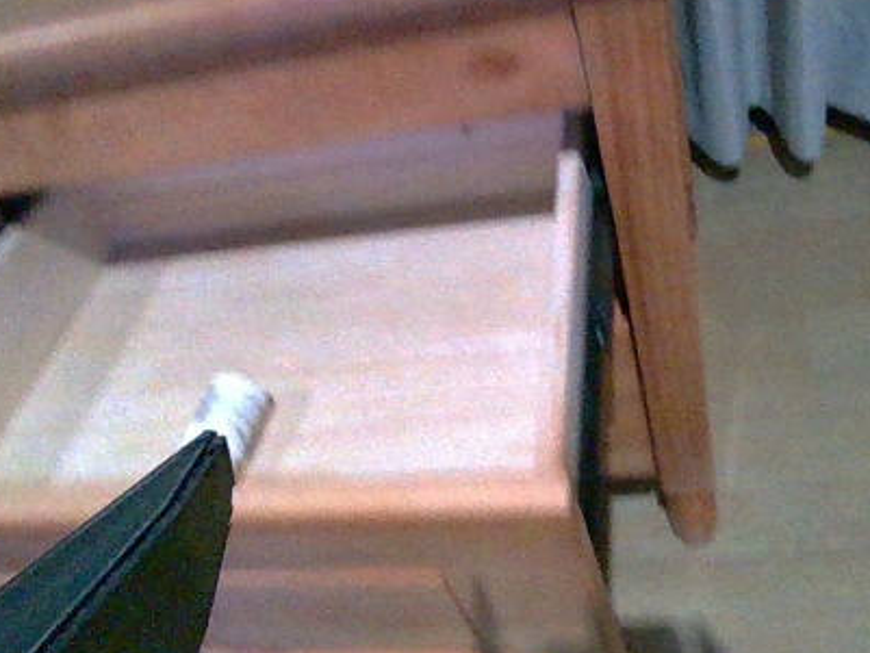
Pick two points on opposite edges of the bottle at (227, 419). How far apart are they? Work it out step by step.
Actual size ≈ 3.6 cm
Edges: (197, 404), (261, 436)
Apparent size = √((261 - 197)² + (436 - 404)²) = 72 px
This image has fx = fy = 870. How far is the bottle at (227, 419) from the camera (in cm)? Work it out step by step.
Depth = focal length · actual size / apparent size = 870 · 3.6 / 72 = 43.5 cm
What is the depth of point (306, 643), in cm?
36.6
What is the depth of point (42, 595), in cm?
7.2
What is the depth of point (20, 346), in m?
0.516
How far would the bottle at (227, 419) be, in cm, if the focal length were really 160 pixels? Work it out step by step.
Depth = focal length · actual size / apparent size = 160 · 3.6 / 72 = 8.0 cm
